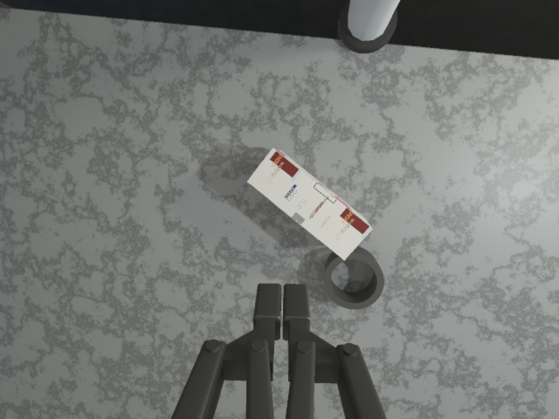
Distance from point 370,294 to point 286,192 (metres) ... 0.23
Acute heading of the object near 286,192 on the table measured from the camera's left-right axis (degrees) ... 38
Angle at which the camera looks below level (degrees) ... 79
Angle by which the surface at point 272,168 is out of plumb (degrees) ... 90
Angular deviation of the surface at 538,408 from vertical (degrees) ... 90
